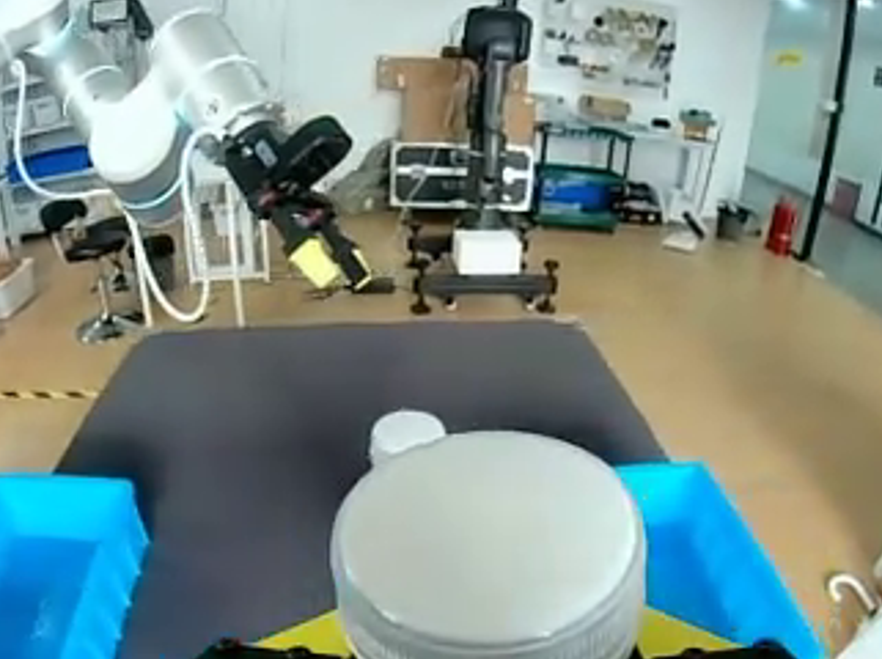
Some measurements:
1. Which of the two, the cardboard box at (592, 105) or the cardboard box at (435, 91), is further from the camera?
The cardboard box at (592, 105).
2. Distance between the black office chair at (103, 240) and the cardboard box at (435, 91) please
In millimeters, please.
2386 mm.
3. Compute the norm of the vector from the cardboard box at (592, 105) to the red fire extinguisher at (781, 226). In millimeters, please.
1736 mm.
